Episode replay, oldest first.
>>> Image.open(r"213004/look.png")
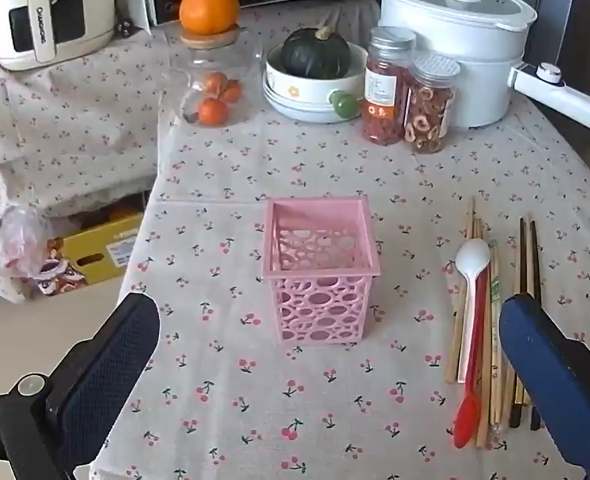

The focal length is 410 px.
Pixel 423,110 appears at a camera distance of 18.2 inches.
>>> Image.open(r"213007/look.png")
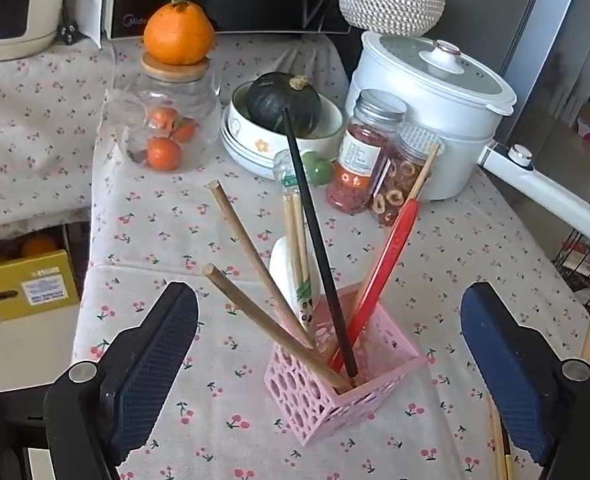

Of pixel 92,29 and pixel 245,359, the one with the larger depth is pixel 92,29.
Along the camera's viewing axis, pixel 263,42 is 25.6 inches out.
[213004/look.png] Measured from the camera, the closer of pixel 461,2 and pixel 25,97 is pixel 461,2.
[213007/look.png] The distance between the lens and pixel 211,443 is 10.8 inches.
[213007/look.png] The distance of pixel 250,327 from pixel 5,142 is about 16.8 inches.
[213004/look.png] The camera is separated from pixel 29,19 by 17.9 inches.
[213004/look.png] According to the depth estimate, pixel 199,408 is 11.5 inches from the camera.
